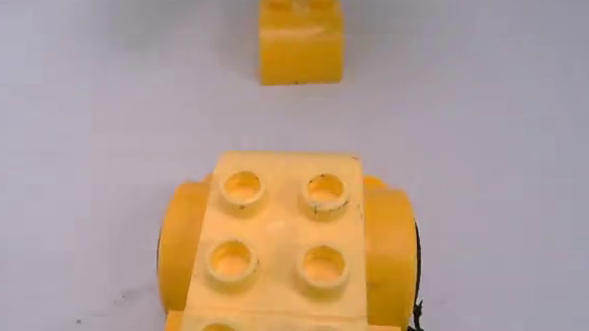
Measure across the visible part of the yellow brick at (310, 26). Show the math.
Actual span ≈ 3.1 cm
Endpoints: (259, 26), (342, 26)
Span in the image = 342 - 259 = 83 px
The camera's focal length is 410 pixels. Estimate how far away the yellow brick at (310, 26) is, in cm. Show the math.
Depth = focal length × actual span / span in the image = 410 × 3.1 / 83 = 15.3 cm
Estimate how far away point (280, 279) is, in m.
0.07
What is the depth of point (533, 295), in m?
0.11
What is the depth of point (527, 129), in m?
0.15
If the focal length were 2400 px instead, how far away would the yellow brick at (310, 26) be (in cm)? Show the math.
Depth = focal length × actual span / span in the image = 2400 × 3.1 / 83 = 89.6 cm
